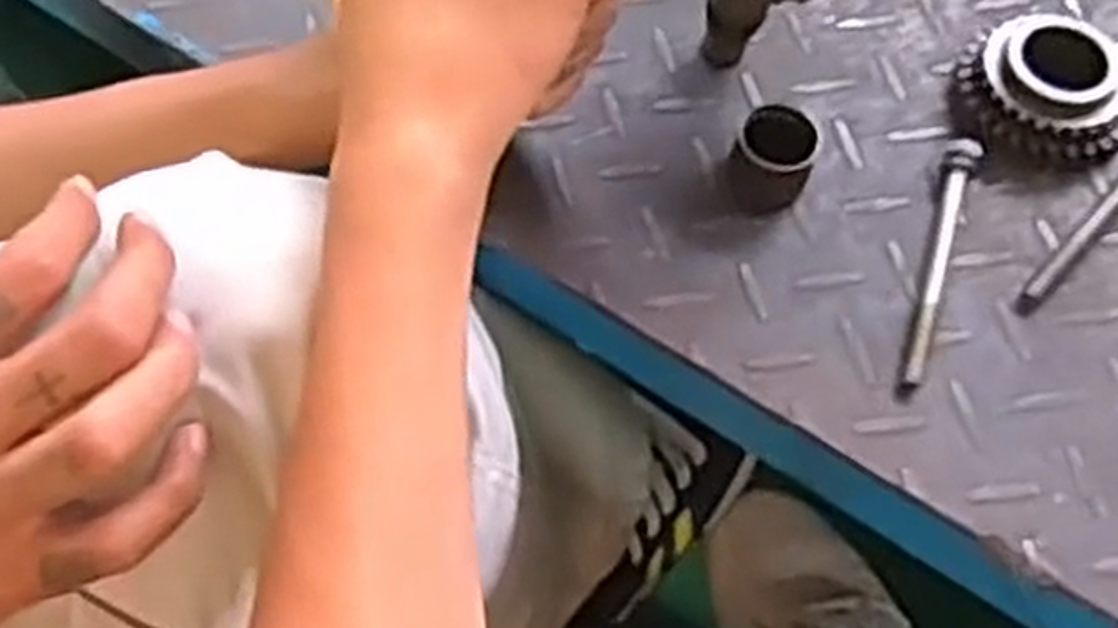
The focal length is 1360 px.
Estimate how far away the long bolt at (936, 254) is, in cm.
47.7
